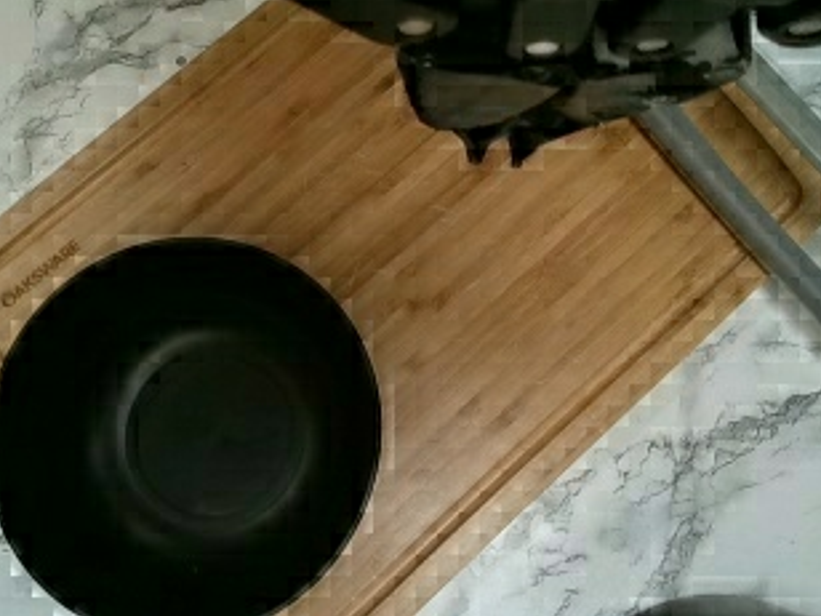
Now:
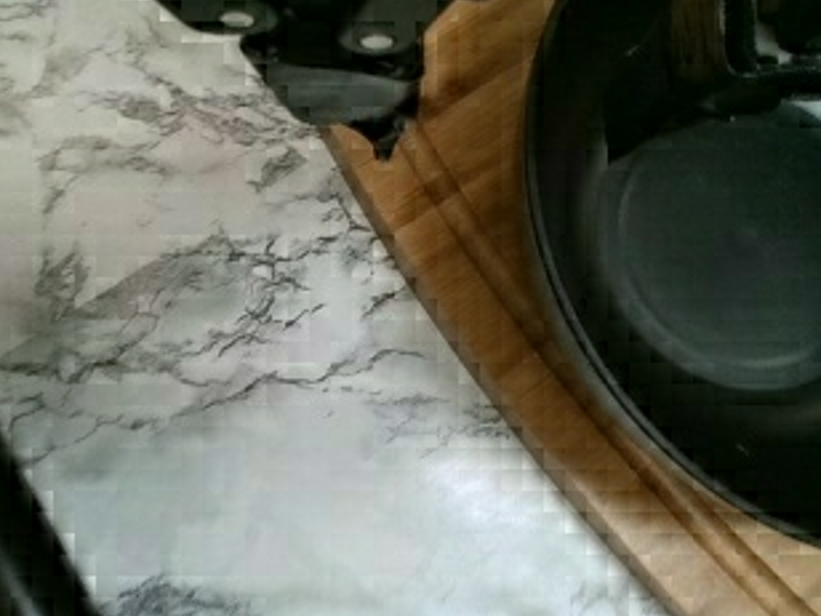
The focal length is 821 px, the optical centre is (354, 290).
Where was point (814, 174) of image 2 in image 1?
[258, 389]
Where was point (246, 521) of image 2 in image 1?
out of view
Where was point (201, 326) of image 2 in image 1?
out of view
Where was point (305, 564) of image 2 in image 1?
out of view
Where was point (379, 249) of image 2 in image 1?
hidden
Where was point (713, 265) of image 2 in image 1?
[197, 454]
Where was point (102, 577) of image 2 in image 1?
out of view
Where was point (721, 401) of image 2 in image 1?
[195, 538]
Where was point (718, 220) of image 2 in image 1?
[200, 426]
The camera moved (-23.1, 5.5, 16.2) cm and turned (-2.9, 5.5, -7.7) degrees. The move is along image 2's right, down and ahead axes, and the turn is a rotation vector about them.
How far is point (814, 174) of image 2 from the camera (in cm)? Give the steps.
Match in image 1: (258, 389)
Lens distortion: small
With the camera's turn undone = (258, 389) rotated by (2.9, -5.5, 7.7) degrees = (168, 329)
Disparity in x = 168 - 814 = -646 px
Pixels from centre = 168 - 354 = -186 px
Depth = (focal length × move right - pixels from centre × move ahead) / disparity = (821 × (-23.1) - (-186) × 16.2) / (-646) = (-18965.1 - (-3013.2)) / (-646) = -15951.9 / (-646) = 24.7 cm
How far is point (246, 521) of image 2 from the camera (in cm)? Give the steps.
Match in image 1: out of view, so can't triangulate
Depth ≈ 23.8 cm
